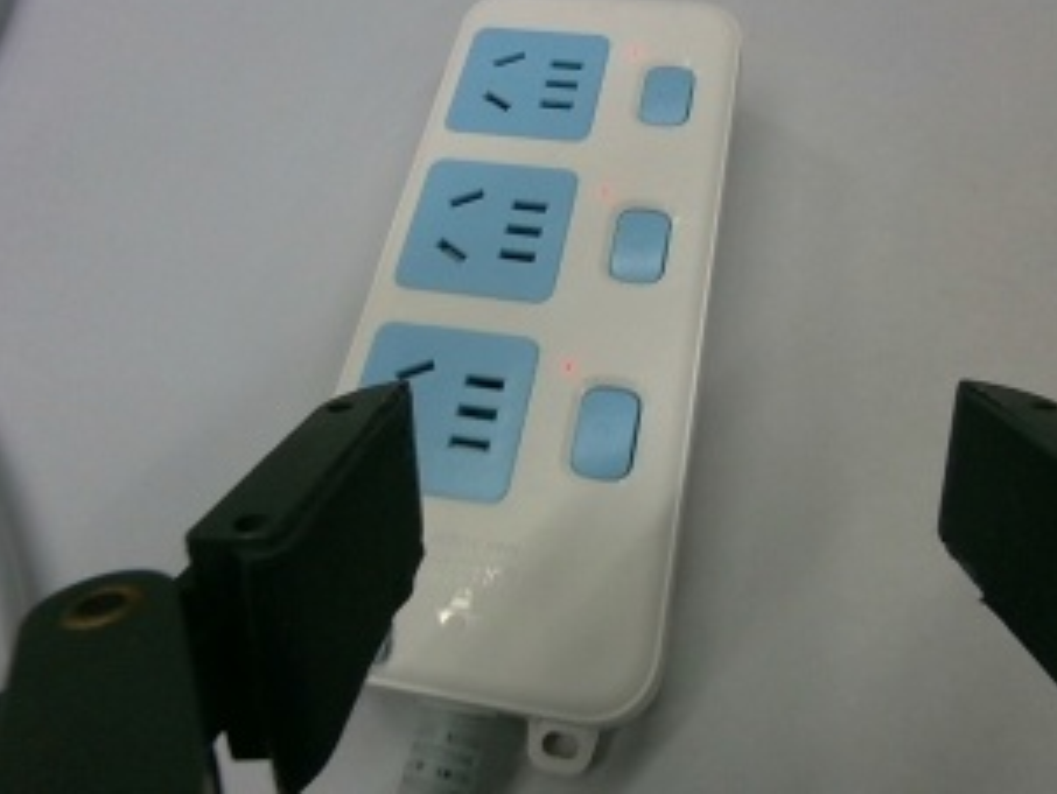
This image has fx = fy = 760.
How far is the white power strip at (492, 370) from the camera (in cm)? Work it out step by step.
True span ≈ 6.9 cm
Edge pixels: (351, 352), (695, 396)
Span in the image = √((695 - 351)² + (396 - 352)²) = 347 px
Depth = focal length × true span / span in the image = 760 × 6.9 / 347 = 15.1 cm
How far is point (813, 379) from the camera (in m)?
0.177
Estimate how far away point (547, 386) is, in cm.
14.8
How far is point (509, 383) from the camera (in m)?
0.148
